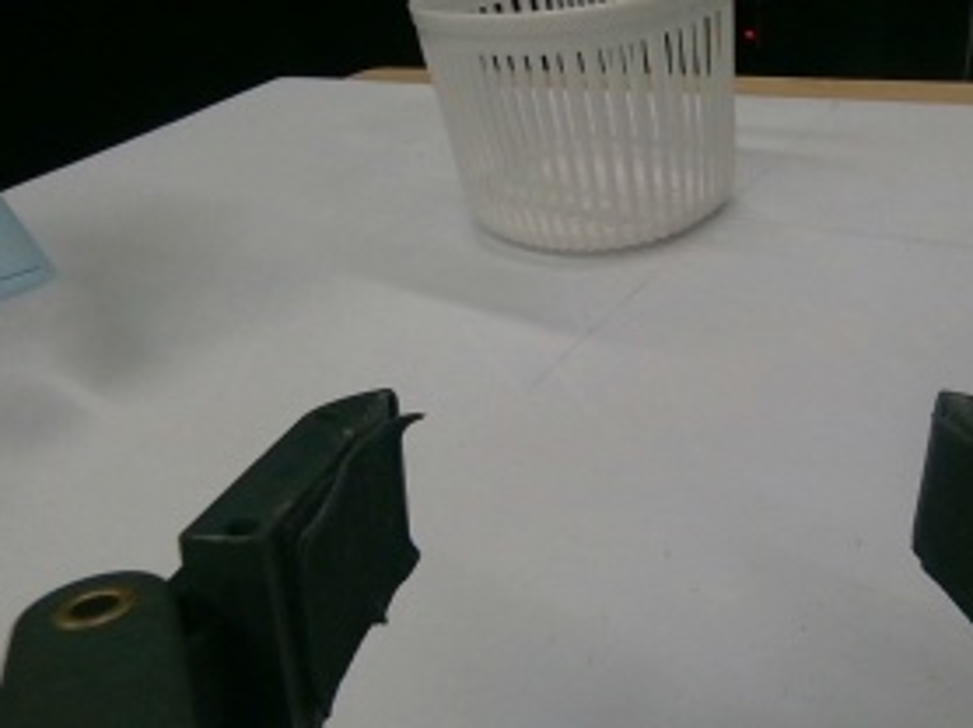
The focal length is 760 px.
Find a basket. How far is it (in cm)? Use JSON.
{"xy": [582, 82], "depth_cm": 27.3}
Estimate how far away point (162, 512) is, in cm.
22.6
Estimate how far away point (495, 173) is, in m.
0.311
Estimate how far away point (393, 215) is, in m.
0.381
